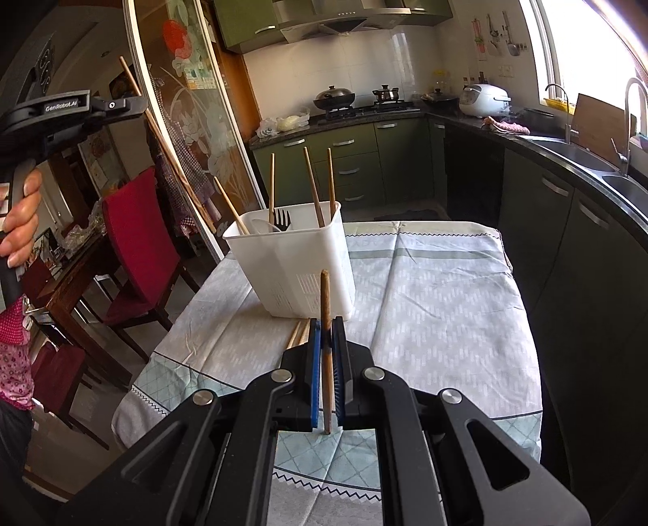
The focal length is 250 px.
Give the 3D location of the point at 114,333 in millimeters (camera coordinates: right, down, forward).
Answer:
(-1884, 602, 1620)

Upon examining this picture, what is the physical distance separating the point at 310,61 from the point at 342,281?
2.158 meters

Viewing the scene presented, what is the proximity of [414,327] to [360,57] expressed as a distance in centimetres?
221.3

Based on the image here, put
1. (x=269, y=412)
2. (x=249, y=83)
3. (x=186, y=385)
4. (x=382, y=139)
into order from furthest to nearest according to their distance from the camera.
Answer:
1. (x=249, y=83)
2. (x=382, y=139)
3. (x=186, y=385)
4. (x=269, y=412)

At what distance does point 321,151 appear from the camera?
5.266ft

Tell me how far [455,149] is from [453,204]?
39.5 centimetres

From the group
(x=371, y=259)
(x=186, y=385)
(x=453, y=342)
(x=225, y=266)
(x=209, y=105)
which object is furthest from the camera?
(x=209, y=105)

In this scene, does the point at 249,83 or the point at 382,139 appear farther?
the point at 249,83

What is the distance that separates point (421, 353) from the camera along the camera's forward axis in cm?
27.8

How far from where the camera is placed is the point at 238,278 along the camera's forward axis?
1.603 feet

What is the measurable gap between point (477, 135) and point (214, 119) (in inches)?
54.33

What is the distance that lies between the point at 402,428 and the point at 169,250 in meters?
1.431

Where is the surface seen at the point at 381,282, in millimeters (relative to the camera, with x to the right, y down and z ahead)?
(94, 24, 388)

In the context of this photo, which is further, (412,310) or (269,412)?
(412,310)

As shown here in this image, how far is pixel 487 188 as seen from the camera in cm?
94.2

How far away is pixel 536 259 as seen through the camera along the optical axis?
0.683 metres

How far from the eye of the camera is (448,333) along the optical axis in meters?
0.286

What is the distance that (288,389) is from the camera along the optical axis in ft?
0.253

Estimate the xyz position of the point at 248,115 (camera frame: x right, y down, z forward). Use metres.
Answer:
(-0.611, -1.257, 1.722)

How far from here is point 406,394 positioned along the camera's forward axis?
67 mm

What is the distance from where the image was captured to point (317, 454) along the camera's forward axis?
0.694ft

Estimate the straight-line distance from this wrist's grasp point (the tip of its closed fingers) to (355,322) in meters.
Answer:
0.221

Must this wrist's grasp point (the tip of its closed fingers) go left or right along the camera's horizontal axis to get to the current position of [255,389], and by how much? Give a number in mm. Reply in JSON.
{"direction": "left", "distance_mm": 23}

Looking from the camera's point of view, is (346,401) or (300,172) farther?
(300,172)

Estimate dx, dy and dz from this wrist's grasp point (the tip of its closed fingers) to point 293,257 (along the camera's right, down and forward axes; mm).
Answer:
(-33, -48, 151)

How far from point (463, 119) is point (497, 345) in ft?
4.235

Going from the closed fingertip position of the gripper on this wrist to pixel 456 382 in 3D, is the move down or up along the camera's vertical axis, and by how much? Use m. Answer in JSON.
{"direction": "down", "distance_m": 0.096}
